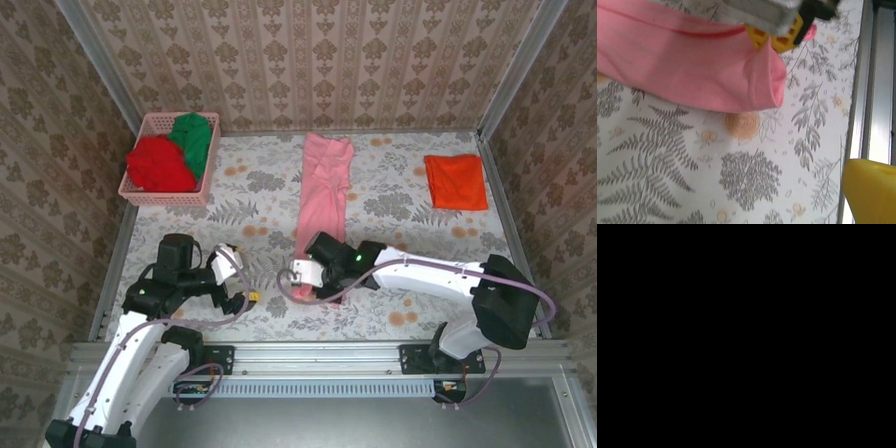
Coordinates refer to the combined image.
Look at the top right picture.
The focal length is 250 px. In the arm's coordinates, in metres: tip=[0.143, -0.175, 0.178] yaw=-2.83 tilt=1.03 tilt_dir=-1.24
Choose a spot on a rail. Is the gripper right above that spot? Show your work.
Rail: pixel (880, 69)
Where the gripper would land: (723, 213)
Gap right in the image ≈ 0.205 m
Gap up in the image ≈ 0.161 m
Image right, in the arm's axes = (cos(yaw), sin(yaw)) = (cos(-2.83), sin(-2.83)) = (-0.952, -0.307)
Image up, in the arm's axes = (-sin(yaw), cos(yaw)) = (0.307, -0.952)
Move = gap right * image right + gap up * image up = 0.205 * (-0.952, -0.307) + 0.161 * (0.307, -0.952) = (-0.146, -0.216) m
Target = tip + move = (0.143, -0.175) + (-0.146, -0.216) = (-0.003, -0.391) m
Distance to move = sqrt((-0.146)^2 + (-0.216)^2) = 0.261 m
Lined up (within 0.02 m)? 0.261 >= 0.02, so no
